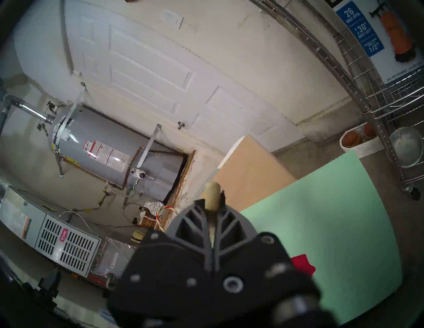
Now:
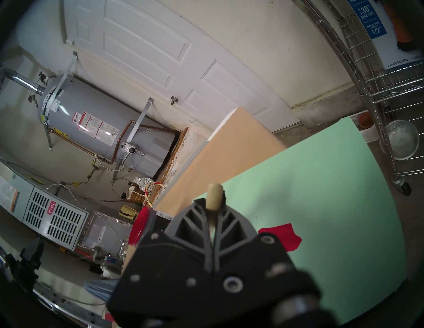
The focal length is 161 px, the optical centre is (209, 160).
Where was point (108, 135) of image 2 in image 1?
[118, 162]
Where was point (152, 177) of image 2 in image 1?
[163, 201]
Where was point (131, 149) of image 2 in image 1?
[141, 175]
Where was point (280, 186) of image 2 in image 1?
[293, 218]
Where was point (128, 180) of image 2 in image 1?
[139, 205]
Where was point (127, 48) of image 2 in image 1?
[134, 78]
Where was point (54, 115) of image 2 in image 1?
[65, 143]
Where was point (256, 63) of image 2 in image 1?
[258, 86]
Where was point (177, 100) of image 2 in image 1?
[184, 125]
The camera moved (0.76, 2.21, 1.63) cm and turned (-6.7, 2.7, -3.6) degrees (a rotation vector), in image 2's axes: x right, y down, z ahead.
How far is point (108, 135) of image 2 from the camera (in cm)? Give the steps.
In image 1: (118, 162)
Lens distortion: too large to triangulate
Depth ≈ 149.9 cm
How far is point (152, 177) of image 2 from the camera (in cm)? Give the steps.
In image 1: (163, 201)
Lens distortion: small
Without the rotation = (163, 201) rotated by (6.7, -2.7, 3.6) degrees = (154, 179)
Parallax in x = 154 - 152 = 2 px, too small to triangulate
Depth ≈ 186.2 cm
